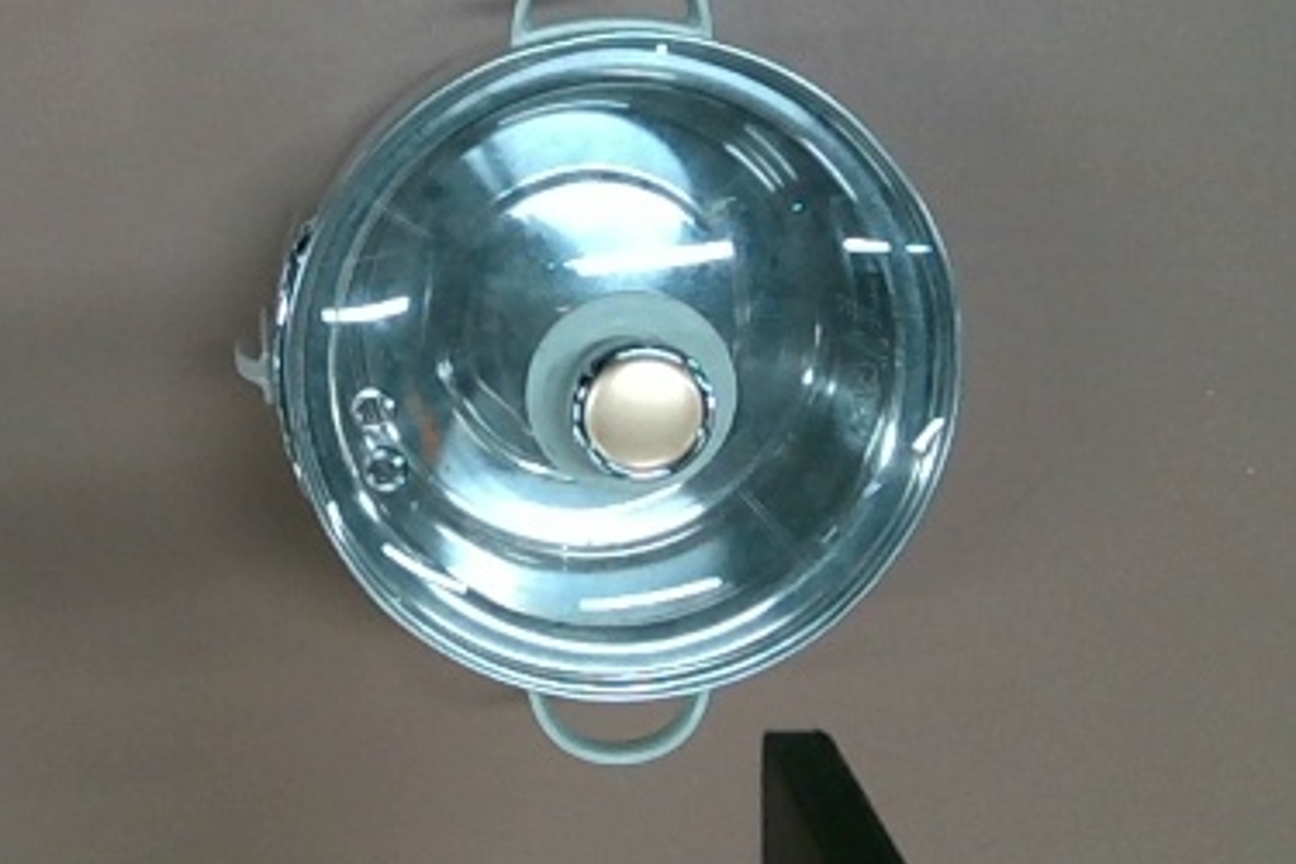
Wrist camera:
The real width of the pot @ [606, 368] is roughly 246 mm.
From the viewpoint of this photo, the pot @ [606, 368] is 432 mm away.
